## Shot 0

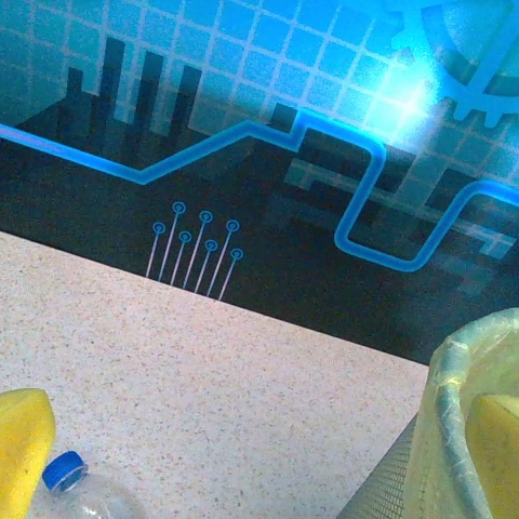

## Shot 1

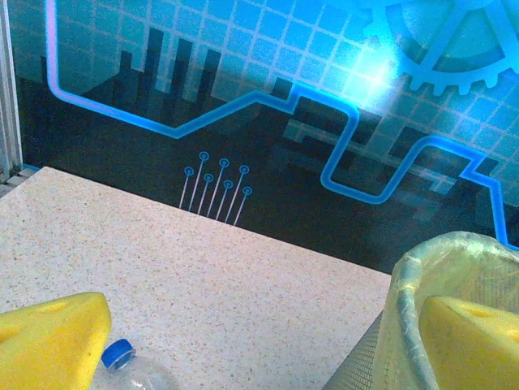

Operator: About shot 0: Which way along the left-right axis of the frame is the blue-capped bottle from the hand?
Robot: left
